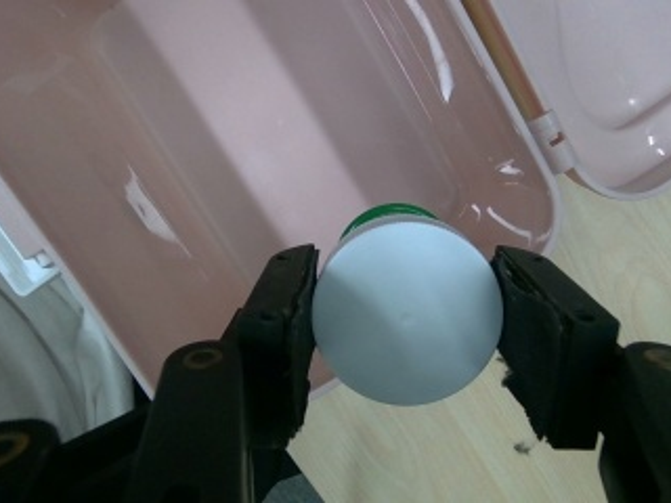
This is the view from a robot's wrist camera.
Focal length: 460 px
I wonder if pixel (x=38, y=330) is further away from the camera than the round white-capped container @ (x=407, y=313). Reply YES or NO.
=> YES
The round white-capped container @ (x=407, y=313) is how far from pixel (x=422, y=91)? Reply in plain English.
=> 20.5 cm or so.
Find the distance between pixel (x=422, y=91) and the camera. Reply in plain English.
=> It's 26.0 cm away.
How far away from the viewer does pixel (x=311, y=223) sit? Reply in plain English.
=> Its depth is about 27.9 cm.
how far away is pixel (x=156, y=239) from the camera in this shot
Reply in plain English.
=> About 28.6 cm.
Guess how far pixel (x=648, y=239) is from the lens. Reply in plain English.
=> Depth: 26.9 cm.
